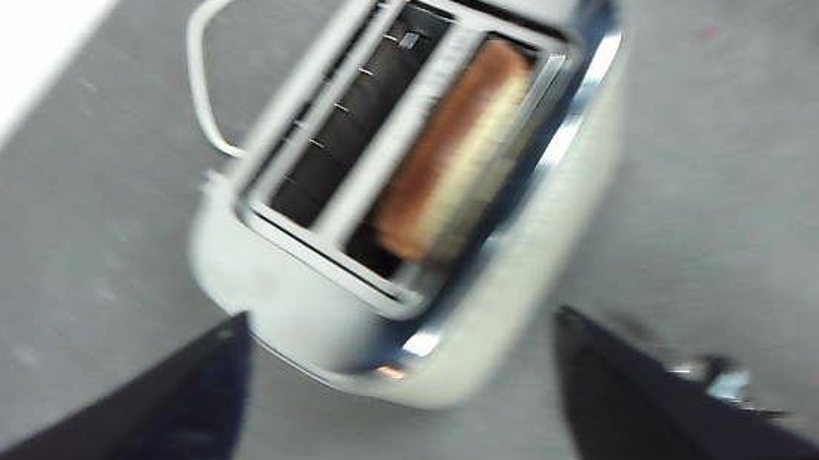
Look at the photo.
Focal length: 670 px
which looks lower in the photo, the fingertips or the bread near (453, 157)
The fingertips.
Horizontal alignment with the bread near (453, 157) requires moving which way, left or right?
Right.
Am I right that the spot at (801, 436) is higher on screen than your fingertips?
No.
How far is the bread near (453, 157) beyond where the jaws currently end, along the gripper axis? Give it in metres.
0.204 m.
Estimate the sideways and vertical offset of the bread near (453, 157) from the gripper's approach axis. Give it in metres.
0.023 m right / 0.025 m down.
